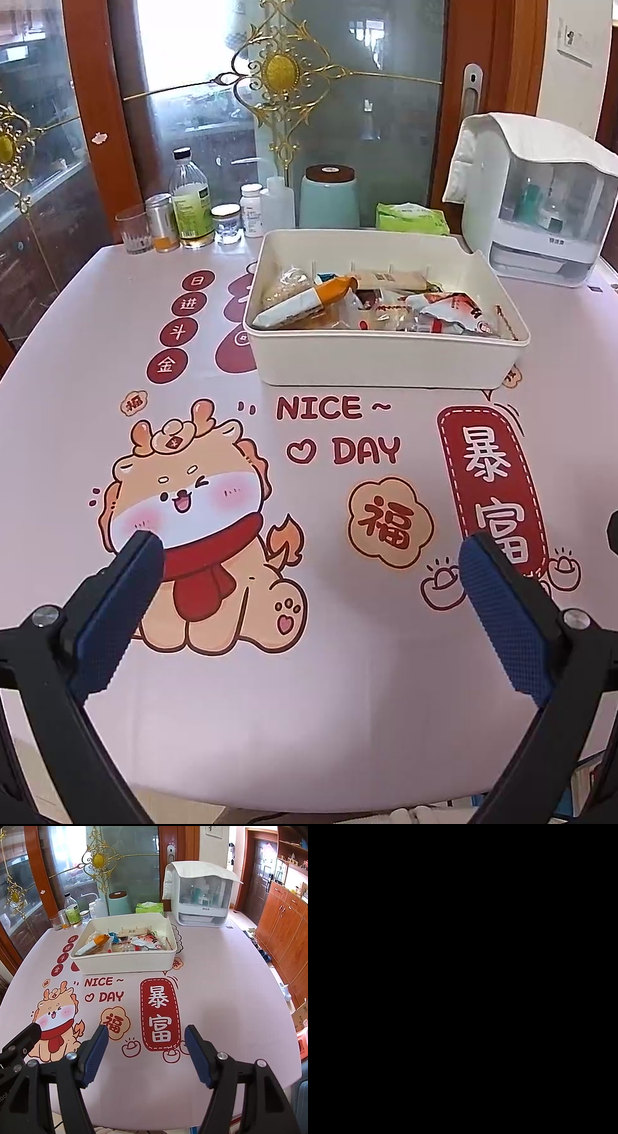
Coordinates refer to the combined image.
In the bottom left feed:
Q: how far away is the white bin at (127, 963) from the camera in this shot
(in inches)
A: 15.8 inches
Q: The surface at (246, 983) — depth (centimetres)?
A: 40.8 centimetres
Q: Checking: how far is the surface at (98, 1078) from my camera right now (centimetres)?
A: 24.4 centimetres
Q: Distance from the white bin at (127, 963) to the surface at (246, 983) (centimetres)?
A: 38.4 centimetres
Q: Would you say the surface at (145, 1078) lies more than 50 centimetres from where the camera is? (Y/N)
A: N
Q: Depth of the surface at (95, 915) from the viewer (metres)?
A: 0.632 metres
